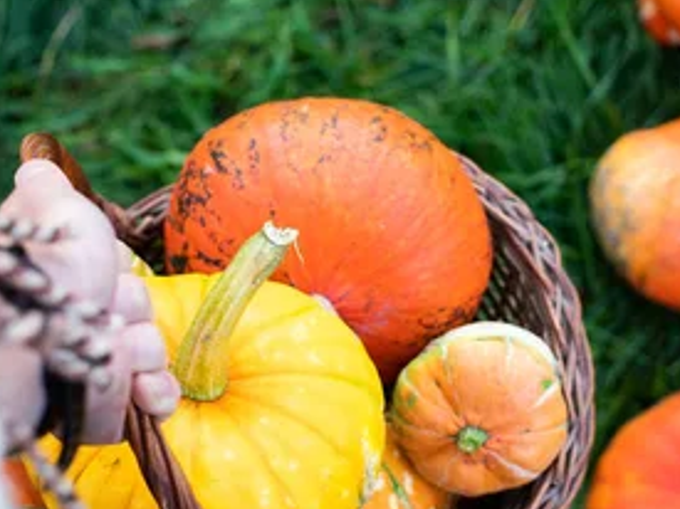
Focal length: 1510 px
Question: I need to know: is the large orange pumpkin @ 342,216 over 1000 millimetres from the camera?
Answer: nope

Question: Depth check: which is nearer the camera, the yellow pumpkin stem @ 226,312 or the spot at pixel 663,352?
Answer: yellow pumpkin stem @ 226,312

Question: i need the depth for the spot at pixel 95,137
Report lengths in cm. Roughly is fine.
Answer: 115

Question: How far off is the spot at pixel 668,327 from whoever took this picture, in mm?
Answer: 1066

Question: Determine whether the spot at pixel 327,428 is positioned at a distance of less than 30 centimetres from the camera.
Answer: nope

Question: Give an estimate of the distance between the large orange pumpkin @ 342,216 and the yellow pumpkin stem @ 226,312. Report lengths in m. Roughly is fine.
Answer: 0.15

